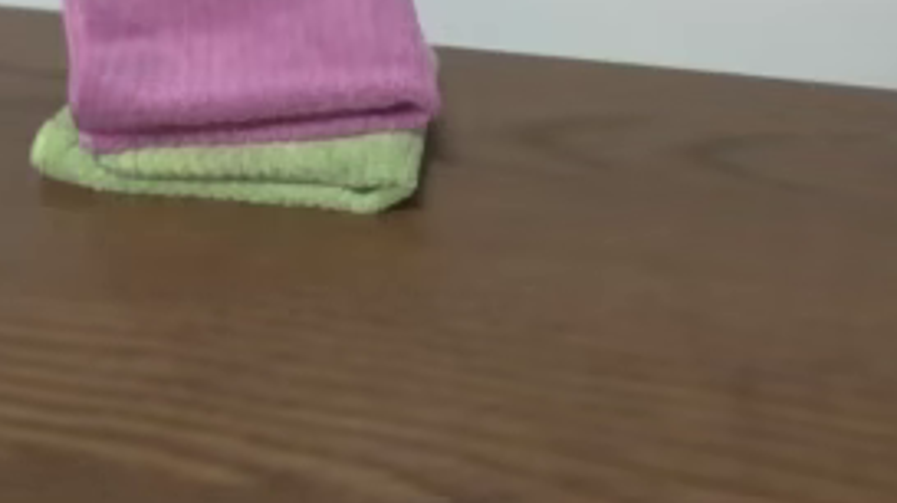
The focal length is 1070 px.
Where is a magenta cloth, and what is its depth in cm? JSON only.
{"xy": [231, 50], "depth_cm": 46.7}
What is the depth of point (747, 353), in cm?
39.8
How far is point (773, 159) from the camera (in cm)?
53.1
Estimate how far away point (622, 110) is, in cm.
56.9
